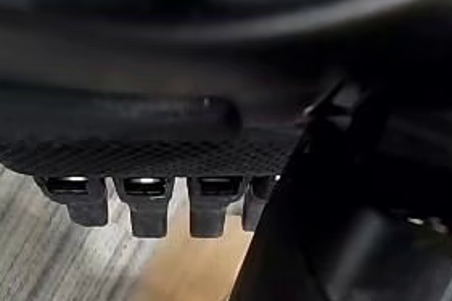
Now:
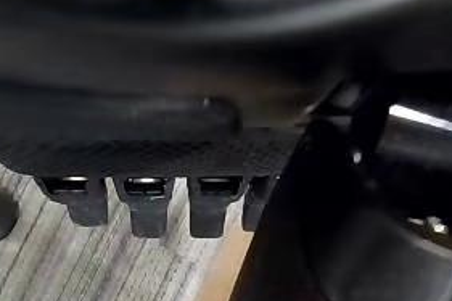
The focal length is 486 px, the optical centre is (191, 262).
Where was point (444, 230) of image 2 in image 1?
on the gripper
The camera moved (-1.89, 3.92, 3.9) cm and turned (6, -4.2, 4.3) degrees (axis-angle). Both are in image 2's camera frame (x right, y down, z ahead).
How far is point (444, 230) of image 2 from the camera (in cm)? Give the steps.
Match in image 1: it moves with the camera, so can't triangulate
Depth ≈ 5.8 cm
